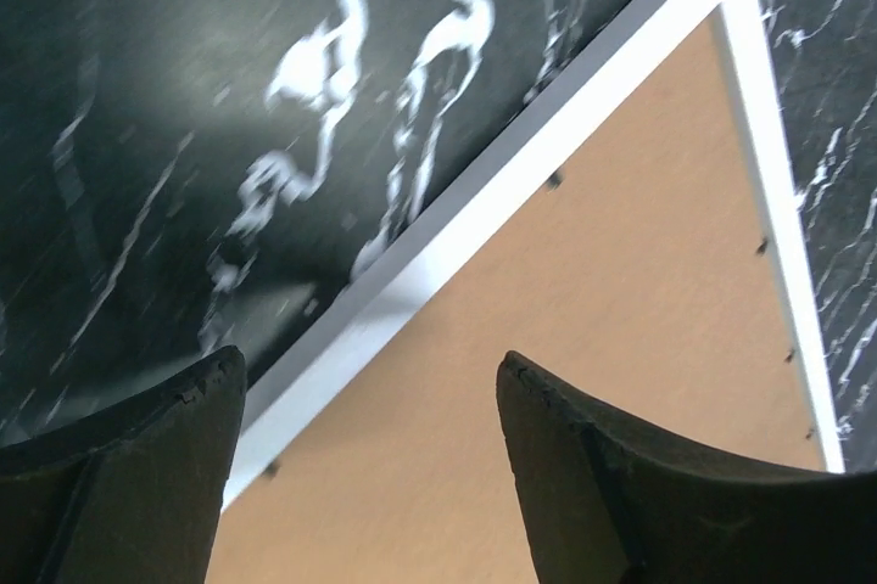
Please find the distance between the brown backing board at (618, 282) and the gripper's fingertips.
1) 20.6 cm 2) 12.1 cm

2

